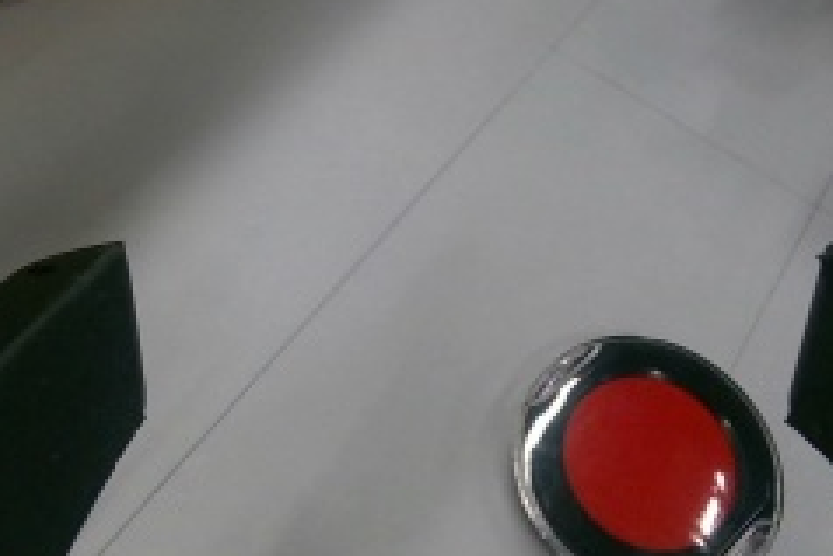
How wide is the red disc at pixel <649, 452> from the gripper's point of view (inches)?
about 1.6 in
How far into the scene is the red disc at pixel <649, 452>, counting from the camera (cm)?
about 17.2 cm
